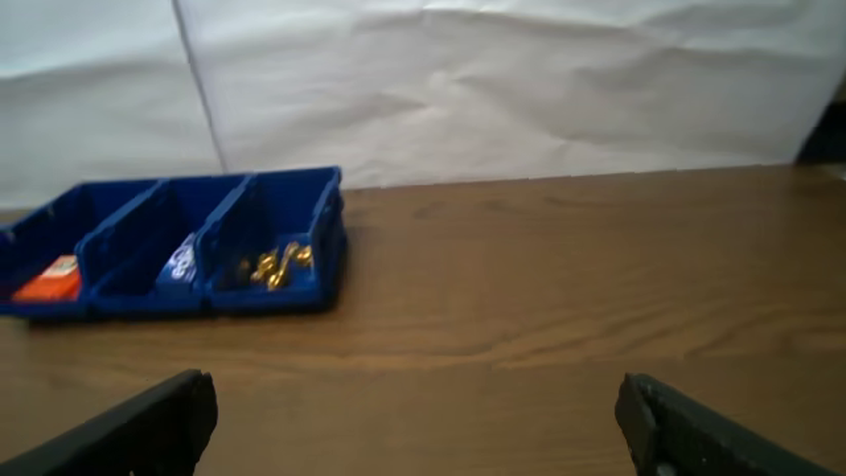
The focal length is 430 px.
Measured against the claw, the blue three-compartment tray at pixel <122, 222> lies left.
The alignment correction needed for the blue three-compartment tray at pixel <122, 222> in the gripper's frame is 27.6 centimetres to the left and 9.6 centimetres down.
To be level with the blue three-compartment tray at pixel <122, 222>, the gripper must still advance 27.3 centimetres.
